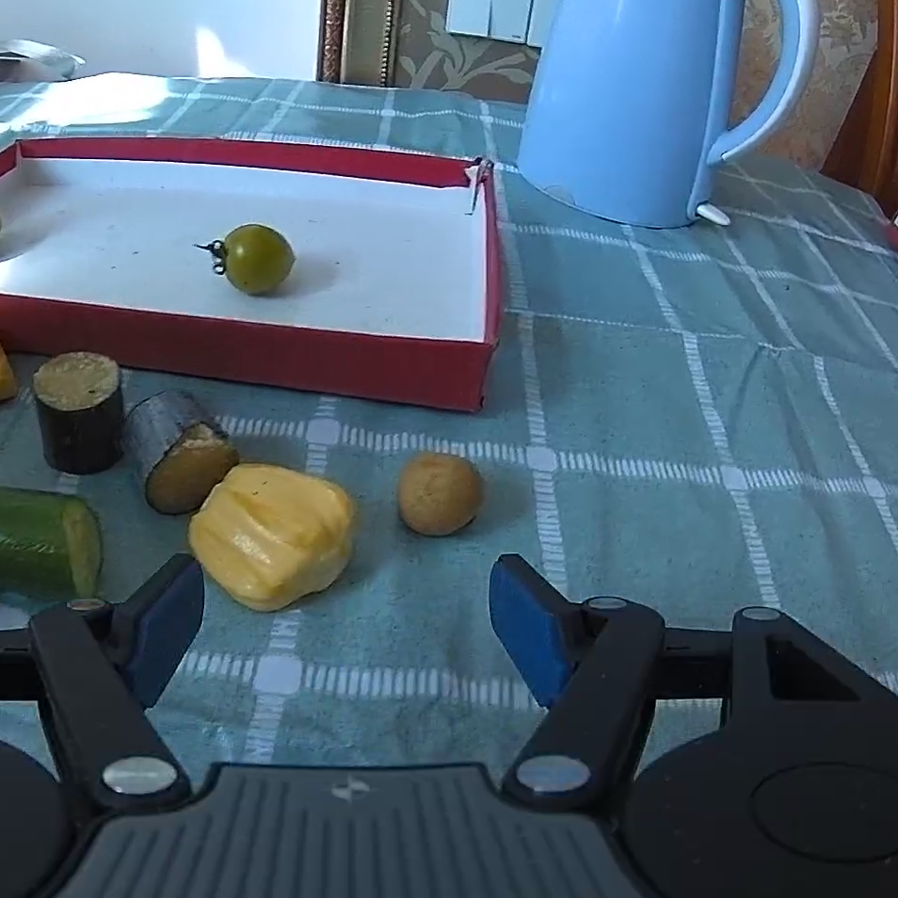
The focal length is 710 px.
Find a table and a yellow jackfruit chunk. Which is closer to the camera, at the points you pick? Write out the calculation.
Table: pixel (731, 489), depth ≈ 26.8 cm
Yellow jackfruit chunk: pixel (275, 532), depth ≈ 21.3 cm
Compare the depths: 21.3 < 26.8
Closer to the camera: yellow jackfruit chunk
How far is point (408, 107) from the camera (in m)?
0.60
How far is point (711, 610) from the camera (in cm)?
22.1
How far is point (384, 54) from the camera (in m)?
0.69
